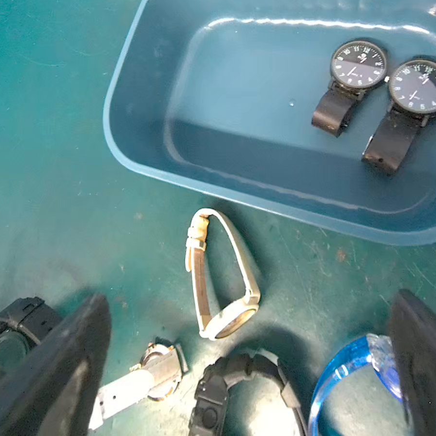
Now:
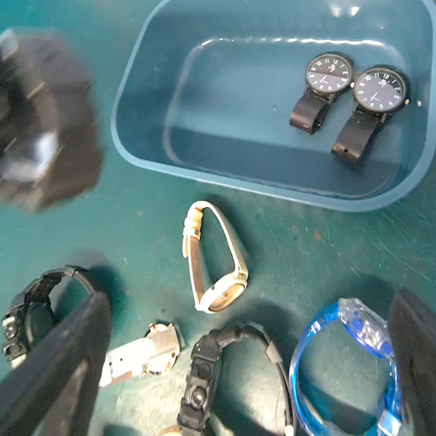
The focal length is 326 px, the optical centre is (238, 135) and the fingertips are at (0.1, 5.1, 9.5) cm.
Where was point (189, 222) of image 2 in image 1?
[193, 232]
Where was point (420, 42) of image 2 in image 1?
out of view
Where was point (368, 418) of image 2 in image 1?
out of view
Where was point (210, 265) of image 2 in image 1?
[216, 280]
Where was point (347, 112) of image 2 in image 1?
[380, 112]
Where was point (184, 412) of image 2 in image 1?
out of view
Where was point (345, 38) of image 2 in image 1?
[378, 22]
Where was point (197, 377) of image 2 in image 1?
[201, 426]
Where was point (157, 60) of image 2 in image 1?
[157, 43]
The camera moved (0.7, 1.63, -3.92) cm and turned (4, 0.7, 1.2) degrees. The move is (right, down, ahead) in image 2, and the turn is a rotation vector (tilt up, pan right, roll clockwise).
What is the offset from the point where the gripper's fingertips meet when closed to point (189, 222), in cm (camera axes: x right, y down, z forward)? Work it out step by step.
Match in image 1: (193, 232)
Lens distortion: small
Corrected for the turn = (193, 232) rotated by (-4, -0.7, -1.2) degrees = (190, 259)
Parallax in y = 259 − 222 = 37 px
Pixels from centre = 259 − 135 = 124 px
Depth = (focal length × move down − pixels from centre × move ahead) / parallax = (326 × 1.63 − 124 × (-3.92)) / 37 = (531.38 − (-486.08)) / 37 = 1017.46 / 37 = 27.5 cm
Right of the camera ≈ -4.2 cm
Down from the camera ≈ 6.8 cm
Offset = (right, down, depth) − fingertips = (-4.2, 6.8, 27.5) − (0.1, 5.1, 9.5) = (-4.3, 1.7, 18.0) cm
Would the fingertips close on that exact spot? no
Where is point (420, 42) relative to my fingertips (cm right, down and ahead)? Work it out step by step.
Match in image 1: out of view, so can't triangulate
Estimated depth ≈ 23.6 cm
Right of the camera ≈ 13.2 cm
Down from the camera ≈ -6.3 cm
Offset = (right, down, depth) − fingertips = (13.2, -6.3, 23.6) − (0.1, 5.1, 9.5) = (13.1, -11.4, 14.1) cm
Would the fingertips close on that exact spot? no
